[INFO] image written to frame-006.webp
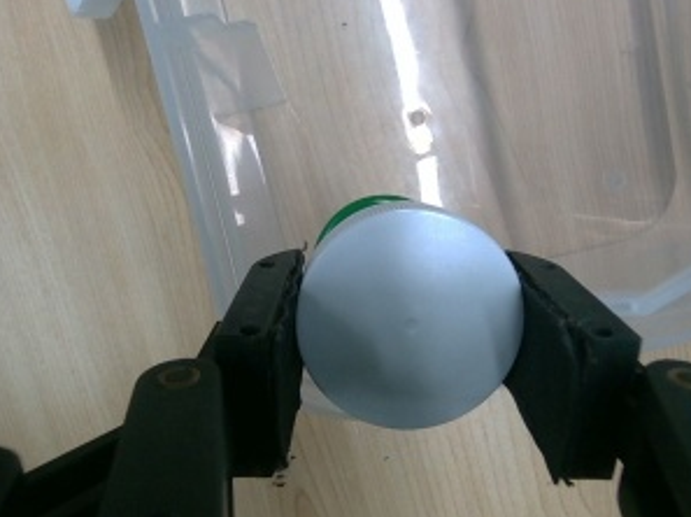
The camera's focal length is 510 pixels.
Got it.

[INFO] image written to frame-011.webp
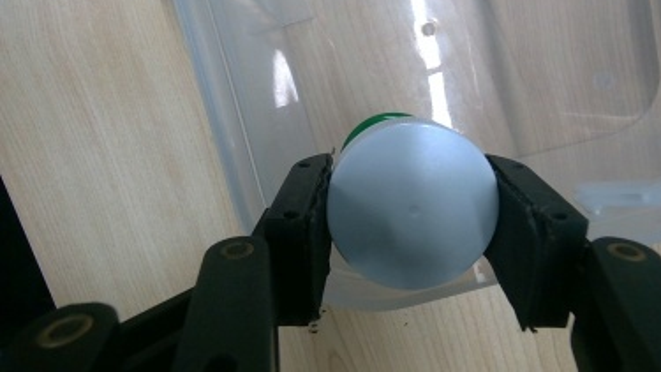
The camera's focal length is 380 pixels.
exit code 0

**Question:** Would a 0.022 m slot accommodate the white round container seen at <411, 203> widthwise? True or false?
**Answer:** false

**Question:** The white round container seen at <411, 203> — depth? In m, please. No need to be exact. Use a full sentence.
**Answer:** In camera coordinates, the white round container seen at <411, 203> has a depth of 0.09 m.

